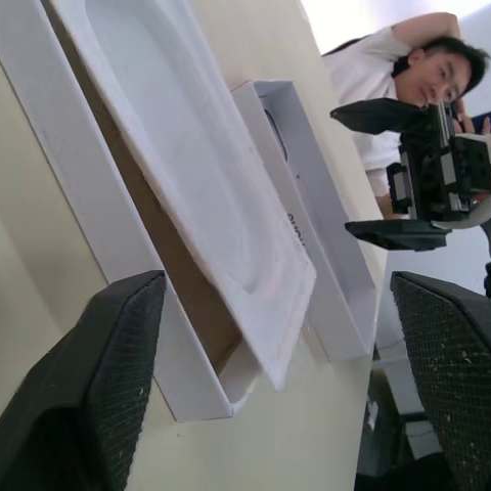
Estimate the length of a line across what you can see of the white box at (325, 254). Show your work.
Actual size: about 22.2 cm
Opposite edges: (267, 81), (359, 356)
Size in pixels = sqrt((359 - 267)^2 + (356 - 81)^2) = 290 px
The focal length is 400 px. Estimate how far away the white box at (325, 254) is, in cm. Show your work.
Distance from the camera = focal length * actual size / size in pixels = 400 * 22.2 / 290 = 30.6 cm
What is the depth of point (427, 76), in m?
1.009
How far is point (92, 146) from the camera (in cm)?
11.9
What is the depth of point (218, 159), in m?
0.199
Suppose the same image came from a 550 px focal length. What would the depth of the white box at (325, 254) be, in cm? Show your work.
Distance from the camera = focal length * actual size / size in pixels = 550 * 22.2 / 290 = 42.1 cm
